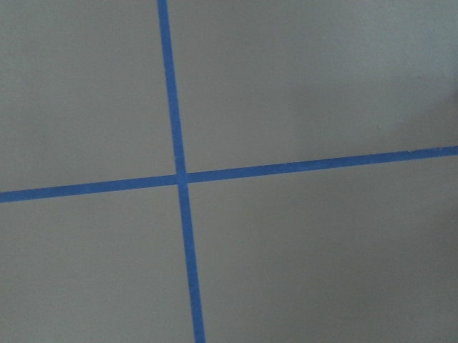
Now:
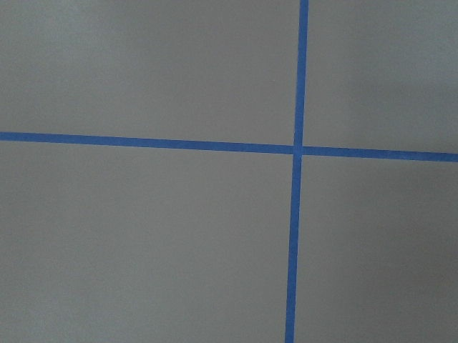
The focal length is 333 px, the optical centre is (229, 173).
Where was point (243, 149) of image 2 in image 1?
[120, 187]
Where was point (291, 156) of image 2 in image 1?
[175, 186]
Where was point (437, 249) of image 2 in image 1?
[354, 265]
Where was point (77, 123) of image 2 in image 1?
out of view
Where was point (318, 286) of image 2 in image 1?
[229, 331]
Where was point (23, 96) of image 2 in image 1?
out of view
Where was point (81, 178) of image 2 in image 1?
out of view
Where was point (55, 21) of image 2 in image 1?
out of view
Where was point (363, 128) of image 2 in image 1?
[251, 143]
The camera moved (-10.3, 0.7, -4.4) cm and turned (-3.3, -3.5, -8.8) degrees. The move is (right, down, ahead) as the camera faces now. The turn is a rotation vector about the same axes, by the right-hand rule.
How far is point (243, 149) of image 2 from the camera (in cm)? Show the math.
Same point in image 1: (120, 187)
Lens distortion: small
Corrected for the turn = (120, 187) rotated by (3.3, 3.5, 8.8) degrees = (143, 153)
Disparity in x = 143 - 243 = -100 px
Pixels from centre = 143 - 229 = -86 px
Depth = (focal length · move right - pixels from centre · move ahead) / disparity = (333 · (-10.3) - (-86) · (-4.4)) / (-100) = (-3429.9 - 378.4) / (-100) = -3808.3 / (-100) = 38.1 cm
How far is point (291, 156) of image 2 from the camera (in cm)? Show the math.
Same point in image 1: (175, 186)
Lens distortion: small
Corrected for the turn = (175, 186) rotated by (3.3, 3.5, 8.8) degrees = (196, 160)
Disparity in x = 196 - 291 = -95 px
Pixels from centre = 196 - 229 = -33 px
Depth = (focal length · move right - pixels from centre · move ahead) / disparity = (333 · (-10.3) - (-33) · (-4.4)) / (-95) = (-3429.9 - 145.2) / (-95) = -3575.1 / (-95) = 37.6 cm
